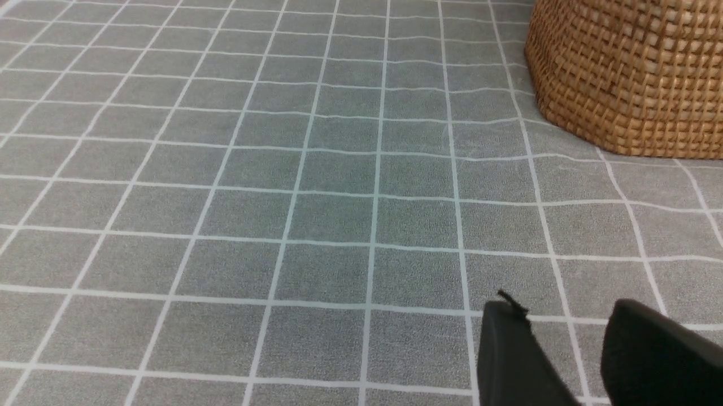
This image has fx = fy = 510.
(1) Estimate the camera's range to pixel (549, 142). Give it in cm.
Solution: 33.9 centimetres
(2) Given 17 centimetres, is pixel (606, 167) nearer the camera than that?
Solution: no
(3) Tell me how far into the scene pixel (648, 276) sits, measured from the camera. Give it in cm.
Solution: 26.4 centimetres
